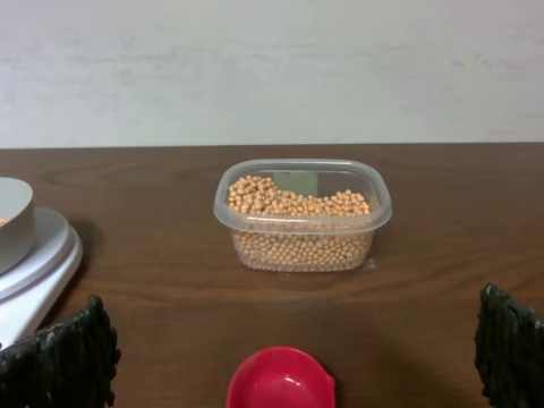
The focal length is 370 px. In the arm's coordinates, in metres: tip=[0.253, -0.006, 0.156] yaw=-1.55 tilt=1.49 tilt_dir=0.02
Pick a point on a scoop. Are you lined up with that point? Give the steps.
Scoop: at (281, 380)
Spot straight below the gripper: below the image
Offset right in the image ≈ -0.005 m
Offset up in the image ≈ 0.083 m
Image right, in the arm's axes = (cos(yaw), sin(yaw)) = (cos(-1.55), sin(-1.55)) = (0.021, -1.000)
Image up, in the arm's axes = (-sin(yaw), cos(yaw)) = (1.000, 0.021)
Move = offset right · image right + offset up · image up = -0.005 · (0.021, -1.000) + 0.083 · (1.000, 0.021) = (0.083, 0.007) m
Goal = tip + move = (0.253, -0.006) + (0.083, 0.007) = (0.336, 0.001) m
Distance to move = √(0.083² + 0.007²) = 0.083 m
Lined up (within 0.02 m)? 0.083 ≥ 0.02, so no
